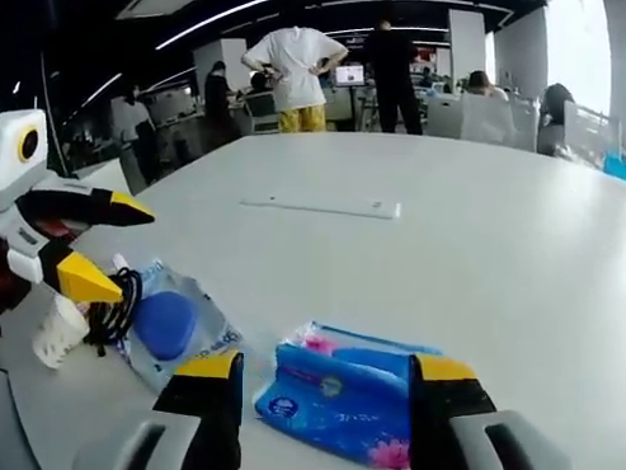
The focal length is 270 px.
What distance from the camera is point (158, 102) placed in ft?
14.431

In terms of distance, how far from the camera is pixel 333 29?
4135 millimetres

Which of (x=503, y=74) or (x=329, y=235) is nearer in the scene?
(x=329, y=235)

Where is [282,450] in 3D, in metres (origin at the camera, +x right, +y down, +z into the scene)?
(-0.024, 0.160, 0.152)

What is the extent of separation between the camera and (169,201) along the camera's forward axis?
0.596m

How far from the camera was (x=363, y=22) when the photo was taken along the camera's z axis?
154.19 inches

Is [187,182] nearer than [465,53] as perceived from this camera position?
Yes

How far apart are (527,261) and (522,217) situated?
12.9 cm

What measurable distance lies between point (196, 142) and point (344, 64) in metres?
2.633

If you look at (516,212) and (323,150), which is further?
(323,150)

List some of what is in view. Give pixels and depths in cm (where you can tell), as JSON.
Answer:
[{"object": "blue tissue pack", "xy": [348, 394], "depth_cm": 17.2}, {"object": "white ruler-like strip", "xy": [323, 206], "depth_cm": 46.1}, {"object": "coiled black cable", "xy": [113, 311]}]

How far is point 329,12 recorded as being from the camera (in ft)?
12.886

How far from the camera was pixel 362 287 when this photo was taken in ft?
0.951

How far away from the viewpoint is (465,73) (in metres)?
3.916

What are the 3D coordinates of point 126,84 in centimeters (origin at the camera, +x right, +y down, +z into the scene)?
(-399.5, -320.7, 399.3)

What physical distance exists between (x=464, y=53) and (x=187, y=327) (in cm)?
586.4

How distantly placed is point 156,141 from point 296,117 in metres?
3.627

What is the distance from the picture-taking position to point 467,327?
22.0 centimetres
